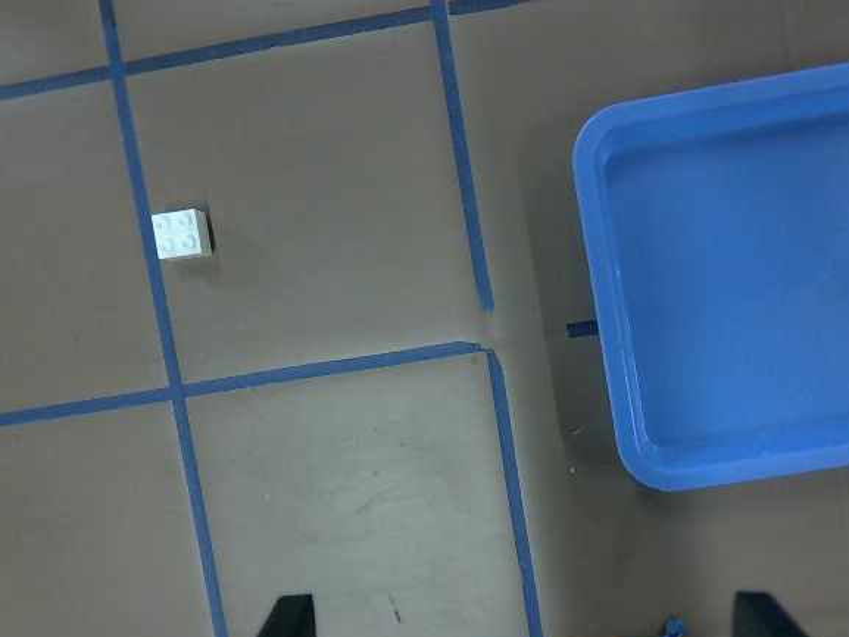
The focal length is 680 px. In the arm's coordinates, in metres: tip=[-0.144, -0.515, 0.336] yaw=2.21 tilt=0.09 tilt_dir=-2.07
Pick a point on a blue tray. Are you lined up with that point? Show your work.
Blue tray: at (762, 212)
Spot straight below the gripper: (513, 417)
Error right in the picture ≈ 0.181 m
Error up in the picture ≈ 0.145 m
Picture right, in the arm's axes = (cos(yaw), sin(yaw)) = (cos(2.21), sin(2.21)) = (-0.597, 0.803)
Picture up, in the arm's axes = (-sin(yaw), cos(yaw)) = (-0.803, -0.597)
Move = error right · picture right + error up · picture up = 0.181 · (-0.597, 0.803) + 0.145 · (-0.803, -0.597) = (-0.224, 0.059) m
New position = tip + move = (-0.144, -0.515) + (-0.224, 0.059) = (-0.368, -0.456) m
Length of the move = √((-0.224)² + 0.059²) = 0.232 m
Lined up (within 0.02 m)? 0.232 ≥ 0.02, so no
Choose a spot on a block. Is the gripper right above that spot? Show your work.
Block: at (181, 231)
Spot straight below the gripper: (513, 417)
Error right in the picture ≈ -0.237 m
Error up in the picture ≈ 0.142 m
Picture right, in the arm's axes = (cos(yaw), sin(yaw)) = (cos(2.21), sin(2.21)) = (-0.597, 0.803)
Picture up, in the arm's axes = (-sin(yaw), cos(yaw)) = (-0.803, -0.597)
Move = error right · picture right + error up · picture up = -0.237 · (-0.597, 0.803) + 0.142 · (-0.803, -0.597) = (0.027, -0.275) m
New position = tip + move = (-0.144, -0.515) + (0.027, -0.275) = (-0.117, -0.790) m
Length of the move = √(0.027² + (-0.275)²) = 0.276 m
Lined up (within 0.02 m)? 0.276 ≥ 0.02, so no
